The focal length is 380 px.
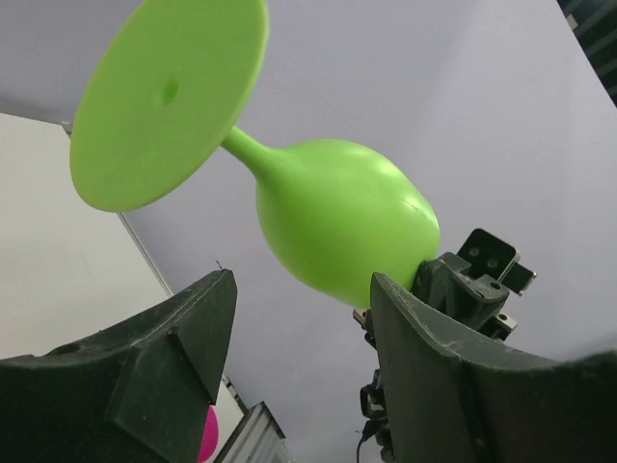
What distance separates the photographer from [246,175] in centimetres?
78.0

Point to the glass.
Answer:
[337, 222]

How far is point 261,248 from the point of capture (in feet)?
2.577

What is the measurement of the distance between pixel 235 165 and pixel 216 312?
693mm

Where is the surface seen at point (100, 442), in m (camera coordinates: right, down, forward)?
(-0.036, 0.035, 0.063)

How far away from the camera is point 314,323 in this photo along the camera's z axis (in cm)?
77.7

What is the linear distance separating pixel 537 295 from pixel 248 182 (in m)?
0.633

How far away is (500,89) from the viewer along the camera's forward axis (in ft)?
2.356

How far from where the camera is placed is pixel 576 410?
0.037 metres

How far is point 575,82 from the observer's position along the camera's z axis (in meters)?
0.703

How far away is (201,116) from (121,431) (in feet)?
0.219

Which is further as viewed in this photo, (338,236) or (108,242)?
(108,242)

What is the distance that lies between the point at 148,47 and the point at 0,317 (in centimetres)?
52.0

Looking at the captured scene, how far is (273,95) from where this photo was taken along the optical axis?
76.1 centimetres

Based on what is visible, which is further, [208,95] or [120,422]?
[208,95]

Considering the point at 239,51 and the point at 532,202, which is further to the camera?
the point at 532,202

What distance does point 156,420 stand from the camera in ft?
0.259

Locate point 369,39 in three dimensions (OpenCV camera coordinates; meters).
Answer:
(0.111, -0.381, 0.729)
